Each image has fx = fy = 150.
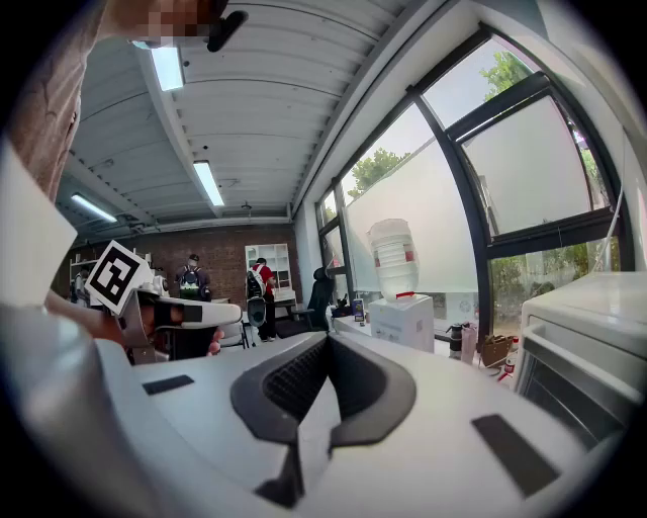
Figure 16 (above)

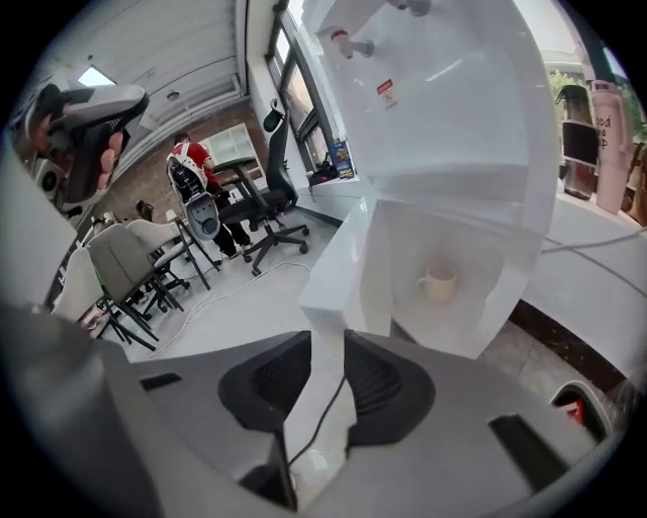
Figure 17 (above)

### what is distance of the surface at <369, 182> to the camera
0.28 metres

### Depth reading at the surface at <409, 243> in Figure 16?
0.81 metres

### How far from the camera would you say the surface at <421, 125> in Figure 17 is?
0.14 metres

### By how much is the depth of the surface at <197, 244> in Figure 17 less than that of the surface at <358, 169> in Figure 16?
0.74 metres

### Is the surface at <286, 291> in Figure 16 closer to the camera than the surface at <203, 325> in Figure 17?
no

